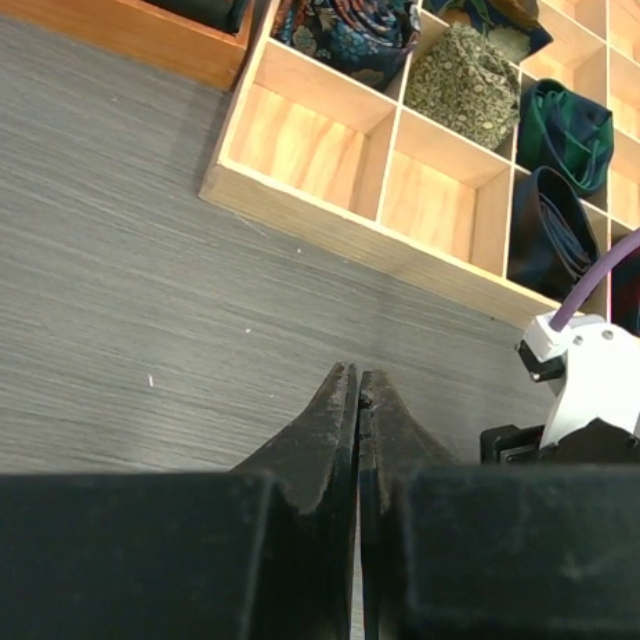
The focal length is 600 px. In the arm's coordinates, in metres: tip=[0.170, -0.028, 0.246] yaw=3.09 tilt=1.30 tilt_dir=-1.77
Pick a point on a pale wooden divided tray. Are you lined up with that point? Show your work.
Pale wooden divided tray: at (339, 166)
Going straight down, the gripper lands at: (171, 480)
Offset right in the picture ≈ 0.094 m
Offset up in the picture ≈ 0.238 m
Picture right, in the arm's axes = (cos(yaw), sin(yaw)) = (cos(3.09), sin(3.09)) = (-0.999, 0.052)
Picture up, in the arm's axes = (-sin(yaw), cos(yaw)) = (-0.052, -0.999)
Move = offset right × picture right + offset up × picture up = 0.094 × (-0.999, 0.052) + 0.238 × (-0.052, -0.999) = (-0.106, -0.233) m
Target = tip + move = (0.170, -0.028) + (-0.106, -0.233) = (0.064, -0.261) m
Length of the move = √((-0.106)² + (-0.233)²) = 0.256 m
Lined up (within 0.02 m)? 0.256 ≥ 0.02, so no
